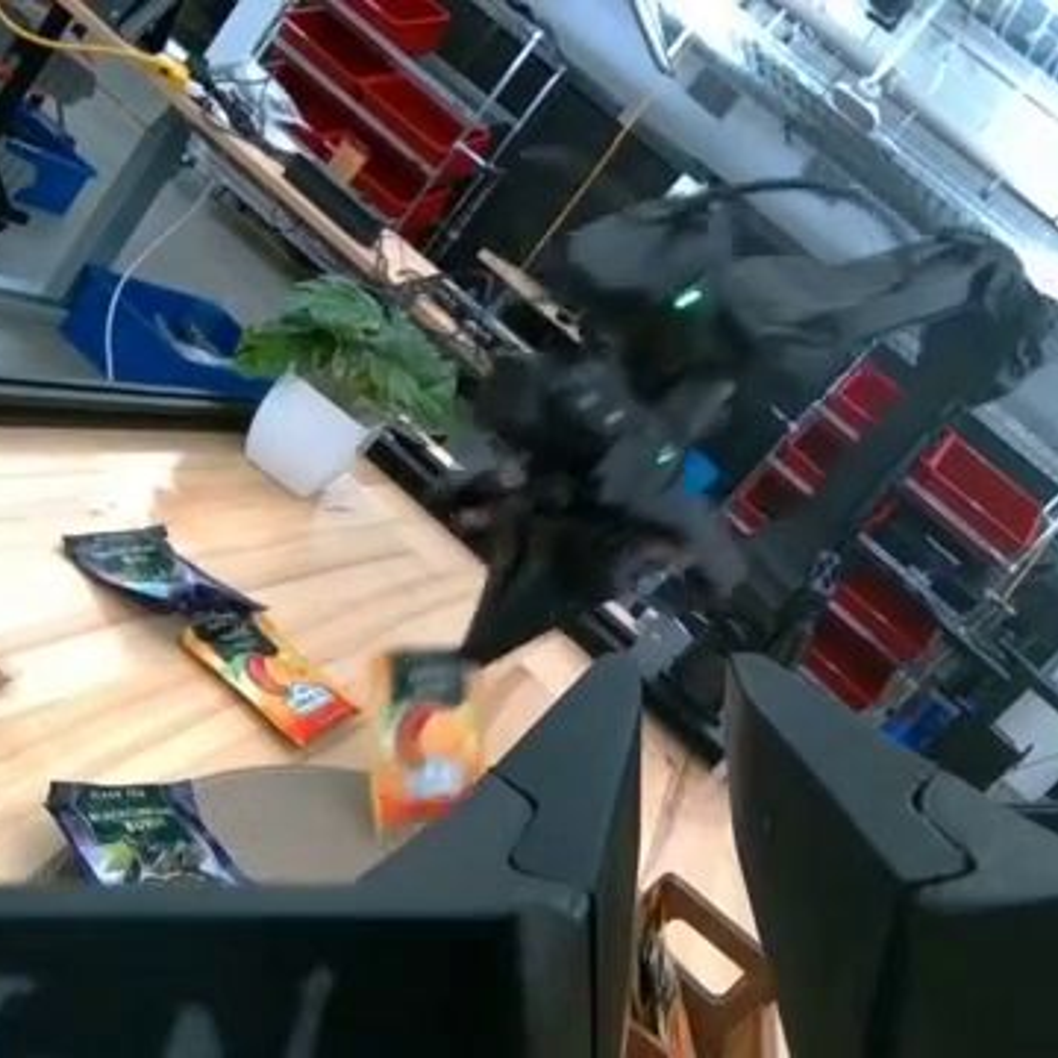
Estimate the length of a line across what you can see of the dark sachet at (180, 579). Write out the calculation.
Real size ≈ 7.4 cm
Edges: (91, 532), (239, 610)
Apparent size = √((239 - 91)² + (610 - 532)²) = 167 px
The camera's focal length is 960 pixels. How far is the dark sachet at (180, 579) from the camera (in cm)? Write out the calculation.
Depth = focal length · real size / apparent size = 960 · 7.4 / 167 = 42.5 cm
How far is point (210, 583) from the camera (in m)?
0.462
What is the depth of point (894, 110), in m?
4.341
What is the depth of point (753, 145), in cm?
464.8
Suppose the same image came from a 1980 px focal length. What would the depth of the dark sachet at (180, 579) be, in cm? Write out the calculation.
Depth = focal length · real size / apparent size = 1980 · 7.4 / 167 = 87.7 cm
